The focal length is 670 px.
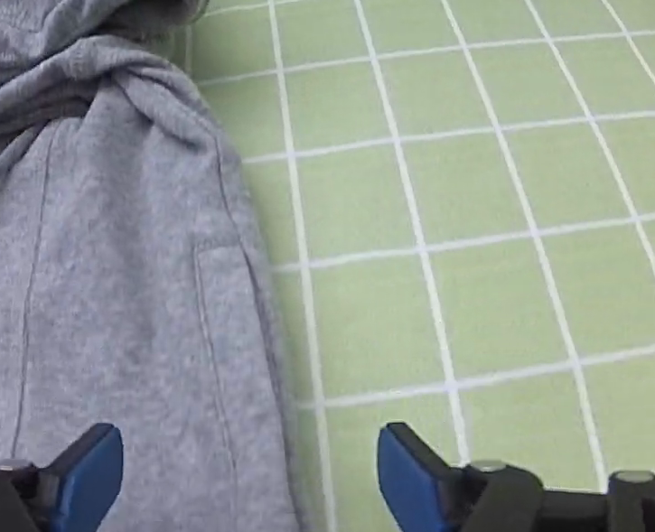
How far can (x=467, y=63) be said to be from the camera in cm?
25.9

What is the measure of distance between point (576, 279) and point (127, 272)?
0.142 meters

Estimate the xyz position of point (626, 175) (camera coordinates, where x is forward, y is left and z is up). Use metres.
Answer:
(0.225, -0.108, 0.032)

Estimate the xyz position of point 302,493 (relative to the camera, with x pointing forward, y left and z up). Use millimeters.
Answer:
(174, 6, -61)

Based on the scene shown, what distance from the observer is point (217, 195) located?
211 millimetres

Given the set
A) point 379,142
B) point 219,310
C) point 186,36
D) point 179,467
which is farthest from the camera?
point 186,36

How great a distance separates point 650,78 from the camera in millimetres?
250

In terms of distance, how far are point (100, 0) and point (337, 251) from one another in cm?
12.9

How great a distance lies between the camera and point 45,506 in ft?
0.281

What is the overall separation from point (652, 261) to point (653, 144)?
0.053 metres

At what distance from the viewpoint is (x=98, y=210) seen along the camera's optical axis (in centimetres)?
21.2

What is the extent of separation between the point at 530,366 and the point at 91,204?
14.9 cm

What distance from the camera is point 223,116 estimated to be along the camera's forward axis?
254 millimetres

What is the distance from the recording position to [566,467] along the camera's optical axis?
174 millimetres

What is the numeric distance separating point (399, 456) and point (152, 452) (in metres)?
0.086

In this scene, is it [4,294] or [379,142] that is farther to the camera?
[379,142]

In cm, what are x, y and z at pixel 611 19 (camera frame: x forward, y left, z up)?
(27.0, -13.0, 11.0)

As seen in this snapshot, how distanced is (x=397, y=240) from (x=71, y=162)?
4.57 inches

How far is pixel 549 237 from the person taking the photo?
21.4 cm

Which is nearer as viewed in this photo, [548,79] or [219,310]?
[219,310]

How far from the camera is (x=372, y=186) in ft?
0.756

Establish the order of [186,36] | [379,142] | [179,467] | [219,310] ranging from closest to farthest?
[179,467] → [219,310] → [379,142] → [186,36]

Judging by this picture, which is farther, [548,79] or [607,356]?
[548,79]
